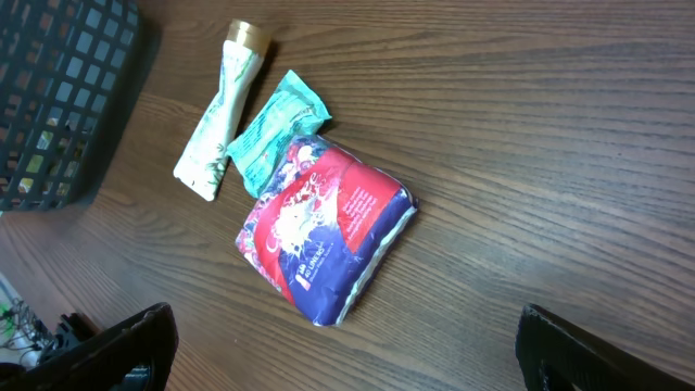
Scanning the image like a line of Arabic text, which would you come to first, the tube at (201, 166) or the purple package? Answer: the purple package
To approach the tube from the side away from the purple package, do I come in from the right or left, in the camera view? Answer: left
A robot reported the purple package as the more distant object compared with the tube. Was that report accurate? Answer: no
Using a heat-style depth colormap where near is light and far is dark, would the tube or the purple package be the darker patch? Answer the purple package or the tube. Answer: the tube
